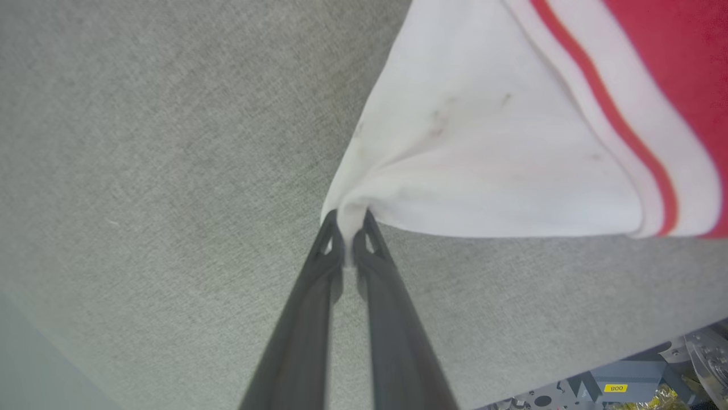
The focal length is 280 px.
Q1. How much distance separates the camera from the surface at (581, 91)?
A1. 8.7 cm

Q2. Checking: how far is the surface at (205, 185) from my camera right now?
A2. 12.1 cm

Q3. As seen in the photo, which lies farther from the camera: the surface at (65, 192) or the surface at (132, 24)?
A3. the surface at (65, 192)

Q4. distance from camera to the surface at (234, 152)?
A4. 11.4 cm

